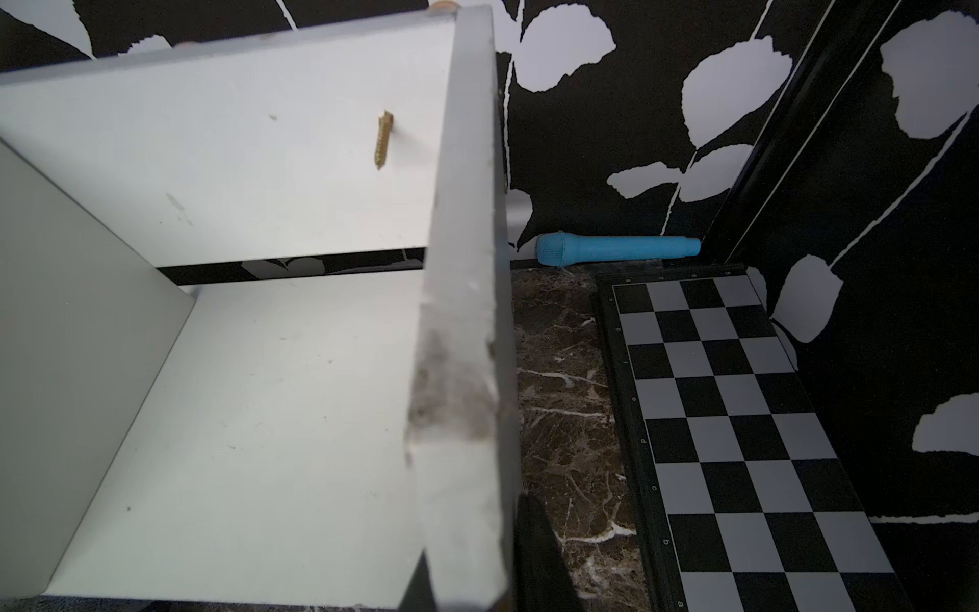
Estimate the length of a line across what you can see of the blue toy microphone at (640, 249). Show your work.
Physical size ≈ 23.5 cm
Edge pixels: (534, 249), (700, 249)
Apparent size = 700 − 534 = 166 px
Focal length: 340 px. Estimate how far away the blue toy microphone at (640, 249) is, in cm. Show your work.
Depth = focal length × physical size ÷ apparent size = 340 × 23.5 ÷ 166 = 48.1 cm
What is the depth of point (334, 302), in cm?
19.8
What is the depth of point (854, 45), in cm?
28.3
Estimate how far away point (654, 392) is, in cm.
35.7
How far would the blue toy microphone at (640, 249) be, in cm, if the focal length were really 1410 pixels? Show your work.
Depth = focal length × physical size ÷ apparent size = 1410 × 23.5 ÷ 166 = 199.6 cm
